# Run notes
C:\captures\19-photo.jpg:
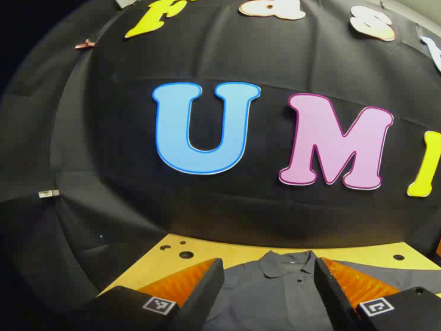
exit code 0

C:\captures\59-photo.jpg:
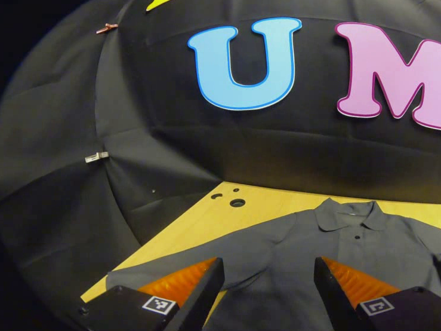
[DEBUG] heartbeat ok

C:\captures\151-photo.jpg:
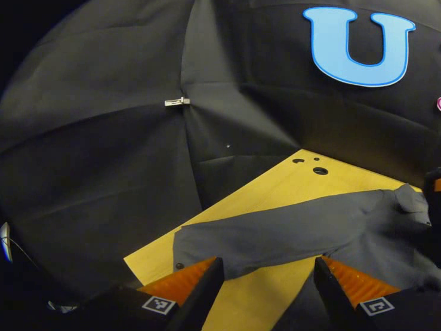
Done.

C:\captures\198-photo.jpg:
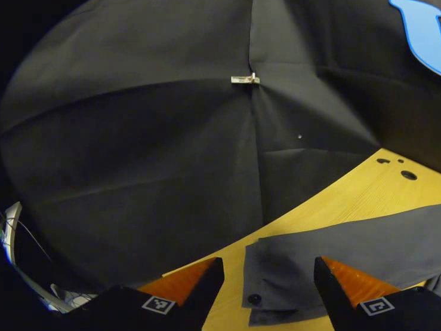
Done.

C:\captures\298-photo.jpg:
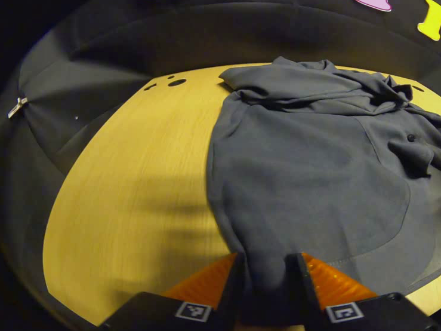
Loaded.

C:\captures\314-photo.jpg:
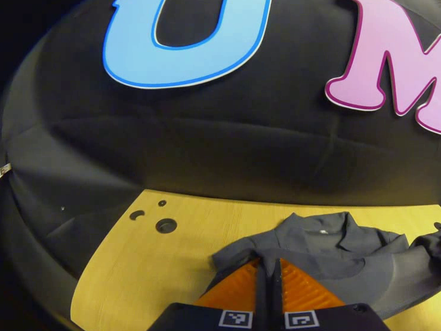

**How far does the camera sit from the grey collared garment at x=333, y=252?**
About 32.1cm.

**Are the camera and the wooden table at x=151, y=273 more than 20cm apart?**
Yes.

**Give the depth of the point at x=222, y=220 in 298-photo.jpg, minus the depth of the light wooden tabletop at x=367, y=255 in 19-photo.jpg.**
-31.7cm.

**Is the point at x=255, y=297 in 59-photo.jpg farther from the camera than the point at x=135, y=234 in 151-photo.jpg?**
No.

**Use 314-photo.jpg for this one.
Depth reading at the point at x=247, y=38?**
About 22.7cm.

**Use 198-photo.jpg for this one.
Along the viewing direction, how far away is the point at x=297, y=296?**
About 16.8cm.

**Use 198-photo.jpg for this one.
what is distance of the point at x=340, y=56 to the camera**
About 42.3cm.

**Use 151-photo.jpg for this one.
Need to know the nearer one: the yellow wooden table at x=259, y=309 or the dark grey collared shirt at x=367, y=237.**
The yellow wooden table.

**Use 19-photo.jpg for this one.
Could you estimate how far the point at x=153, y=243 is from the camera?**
About 74.0cm.

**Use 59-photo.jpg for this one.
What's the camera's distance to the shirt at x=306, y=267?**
About 30.7cm.

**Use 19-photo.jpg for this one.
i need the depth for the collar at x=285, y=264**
About 52.3cm.

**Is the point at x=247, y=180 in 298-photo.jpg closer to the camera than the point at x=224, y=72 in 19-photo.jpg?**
Yes.

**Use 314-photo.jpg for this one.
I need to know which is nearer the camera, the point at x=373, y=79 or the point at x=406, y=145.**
The point at x=373, y=79.

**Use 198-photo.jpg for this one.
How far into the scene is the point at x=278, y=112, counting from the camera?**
About 59.5cm.

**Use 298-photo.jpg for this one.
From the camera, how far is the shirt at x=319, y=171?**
About 17.9cm.

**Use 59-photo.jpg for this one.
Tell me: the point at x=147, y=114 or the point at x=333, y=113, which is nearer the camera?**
The point at x=333, y=113.

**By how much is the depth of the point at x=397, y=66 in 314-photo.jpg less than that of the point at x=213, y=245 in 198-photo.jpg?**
52.6cm.

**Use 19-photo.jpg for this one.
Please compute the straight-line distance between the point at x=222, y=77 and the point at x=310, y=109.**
About 28.5cm.

